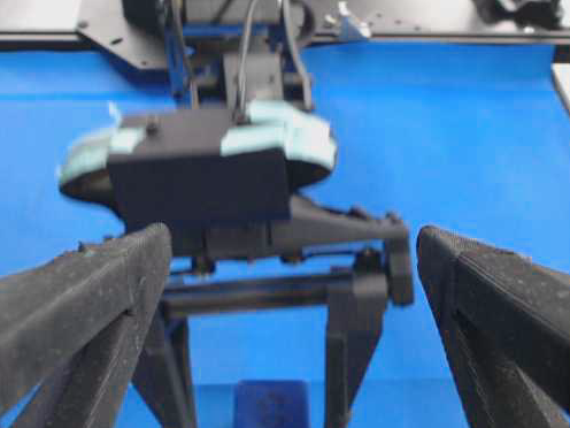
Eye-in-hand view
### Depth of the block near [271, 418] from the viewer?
Approximately 0.354 m.

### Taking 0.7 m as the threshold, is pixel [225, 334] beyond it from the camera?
No.

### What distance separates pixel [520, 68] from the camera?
Approximately 0.639 m.

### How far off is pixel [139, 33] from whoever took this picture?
Approximately 0.610 m.

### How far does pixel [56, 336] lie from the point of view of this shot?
Approximately 0.109 m.

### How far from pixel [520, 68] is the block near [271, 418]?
Approximately 0.420 m.

